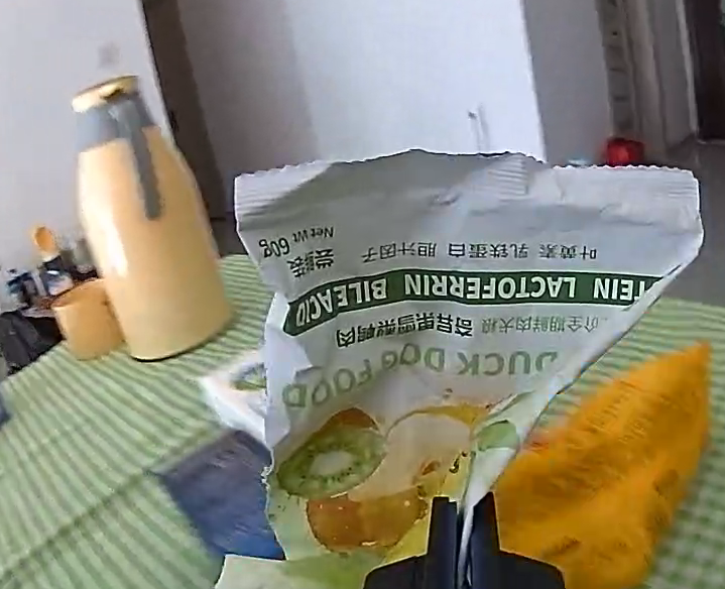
The camera is separated from the point at (633, 55) by 356.1cm.
The point at (144, 135) is at a depth of 59.3cm.
Looking through the camera, the point at (550, 23) is about 268.6cm away.
From where the picture was taken, the point at (636, 526) is about 26.6cm away.
